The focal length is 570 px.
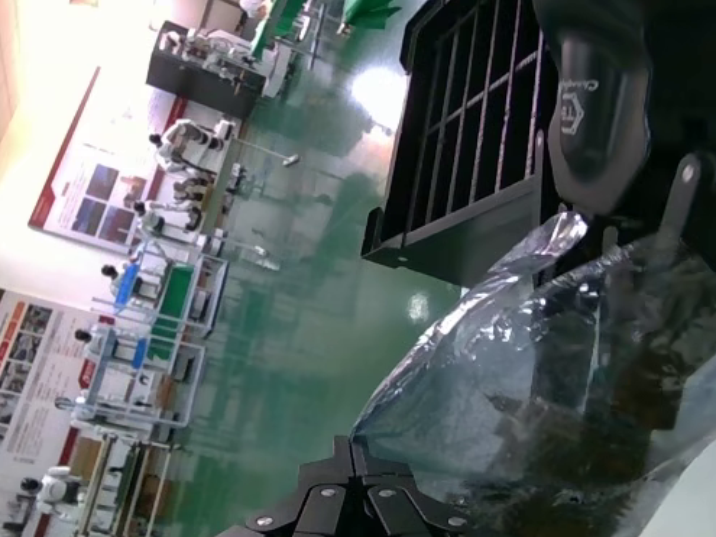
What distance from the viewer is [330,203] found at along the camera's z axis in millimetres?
3884

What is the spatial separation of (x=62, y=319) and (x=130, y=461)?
1.966 meters

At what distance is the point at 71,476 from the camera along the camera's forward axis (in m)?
5.825

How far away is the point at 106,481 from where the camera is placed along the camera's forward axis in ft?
18.912

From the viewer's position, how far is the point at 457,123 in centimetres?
62.2

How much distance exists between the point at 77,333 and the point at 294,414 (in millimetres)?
4092

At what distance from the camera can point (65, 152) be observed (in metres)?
6.780

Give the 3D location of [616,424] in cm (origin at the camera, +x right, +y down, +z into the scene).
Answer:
(7.2, 4.4, 16.3)

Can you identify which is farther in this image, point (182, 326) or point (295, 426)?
point (182, 326)

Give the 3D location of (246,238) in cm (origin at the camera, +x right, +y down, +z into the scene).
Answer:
(-119.3, -32.8, 602.3)

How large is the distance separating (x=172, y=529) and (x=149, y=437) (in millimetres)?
1059

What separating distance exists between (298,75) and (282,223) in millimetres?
2116

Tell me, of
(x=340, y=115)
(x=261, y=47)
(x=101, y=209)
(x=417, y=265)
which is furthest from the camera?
(x=101, y=209)

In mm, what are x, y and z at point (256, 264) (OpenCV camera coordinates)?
(-954, -44, 5311)

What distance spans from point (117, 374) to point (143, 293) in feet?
3.082

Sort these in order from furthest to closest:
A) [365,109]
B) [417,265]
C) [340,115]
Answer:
[340,115] > [365,109] > [417,265]

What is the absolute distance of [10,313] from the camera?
6328 mm

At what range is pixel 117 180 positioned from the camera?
6.917m

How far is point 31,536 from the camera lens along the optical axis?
6061mm

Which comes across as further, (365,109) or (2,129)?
(2,129)

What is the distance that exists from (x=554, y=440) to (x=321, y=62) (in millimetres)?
5673

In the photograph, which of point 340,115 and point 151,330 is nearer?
point 340,115

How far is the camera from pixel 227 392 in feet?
15.814
